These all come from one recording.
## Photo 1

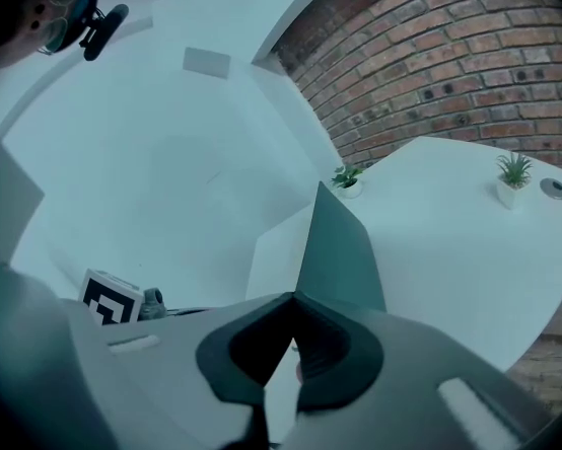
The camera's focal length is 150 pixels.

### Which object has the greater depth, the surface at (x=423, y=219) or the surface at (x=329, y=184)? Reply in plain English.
the surface at (x=329, y=184)

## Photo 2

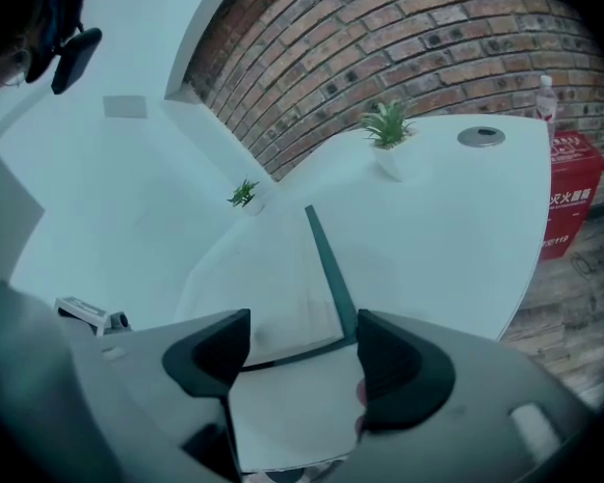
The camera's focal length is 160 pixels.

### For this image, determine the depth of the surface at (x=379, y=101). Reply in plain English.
It's about 373 millimetres away.

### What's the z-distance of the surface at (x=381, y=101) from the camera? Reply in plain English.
Around 371 millimetres.

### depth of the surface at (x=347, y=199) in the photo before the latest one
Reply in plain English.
It's 439 millimetres away.

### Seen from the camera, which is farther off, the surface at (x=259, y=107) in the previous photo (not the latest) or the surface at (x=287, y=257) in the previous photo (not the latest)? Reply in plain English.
My answer is the surface at (x=259, y=107) in the previous photo (not the latest).

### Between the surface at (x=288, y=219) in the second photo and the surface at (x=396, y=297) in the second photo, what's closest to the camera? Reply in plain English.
The surface at (x=396, y=297) in the second photo, I think.

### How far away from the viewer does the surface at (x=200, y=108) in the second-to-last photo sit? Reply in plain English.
Looks like 561 millimetres.

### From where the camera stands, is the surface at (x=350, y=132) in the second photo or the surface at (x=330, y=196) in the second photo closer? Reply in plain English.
The surface at (x=330, y=196) in the second photo is nearer.

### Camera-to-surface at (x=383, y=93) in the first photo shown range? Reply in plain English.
Roughly 398 millimetres.

